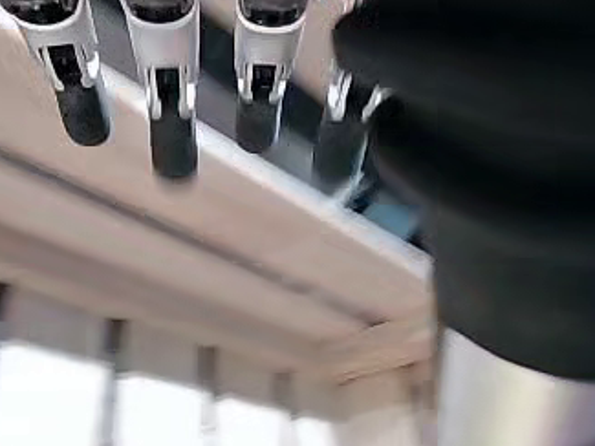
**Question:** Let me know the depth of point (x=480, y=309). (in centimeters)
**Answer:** 6.8

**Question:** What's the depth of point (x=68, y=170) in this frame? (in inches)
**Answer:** 9.6

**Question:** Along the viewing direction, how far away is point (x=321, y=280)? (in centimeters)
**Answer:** 33.3

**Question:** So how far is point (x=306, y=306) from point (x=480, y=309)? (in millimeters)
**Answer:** 295

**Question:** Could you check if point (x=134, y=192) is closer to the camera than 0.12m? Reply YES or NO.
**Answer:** NO

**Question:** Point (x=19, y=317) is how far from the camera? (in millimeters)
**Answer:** 270

